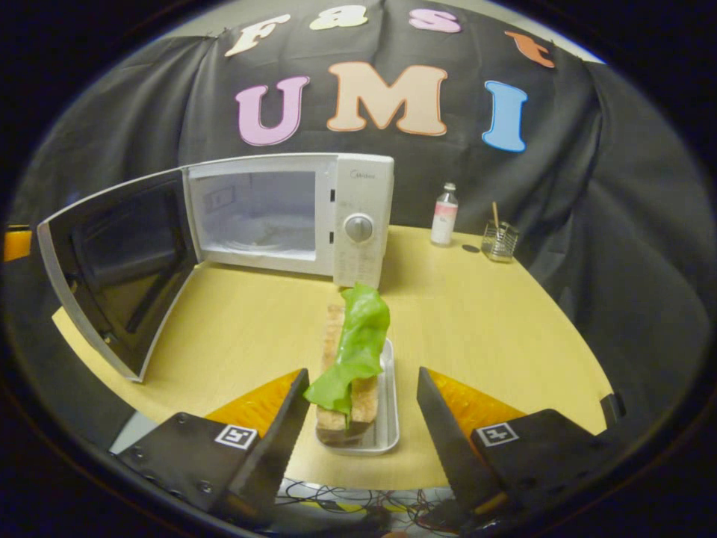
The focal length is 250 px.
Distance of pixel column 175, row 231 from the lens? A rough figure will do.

31 centimeters

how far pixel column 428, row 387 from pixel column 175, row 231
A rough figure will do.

43 centimeters

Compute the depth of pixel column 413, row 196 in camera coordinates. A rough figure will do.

65 centimeters

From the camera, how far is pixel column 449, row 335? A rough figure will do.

30 centimeters

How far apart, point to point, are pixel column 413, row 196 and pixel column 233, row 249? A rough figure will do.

51 centimeters

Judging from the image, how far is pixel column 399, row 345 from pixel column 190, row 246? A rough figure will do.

41 centimeters

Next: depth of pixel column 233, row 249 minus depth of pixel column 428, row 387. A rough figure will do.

28 centimeters

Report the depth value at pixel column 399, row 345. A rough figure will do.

29 centimeters

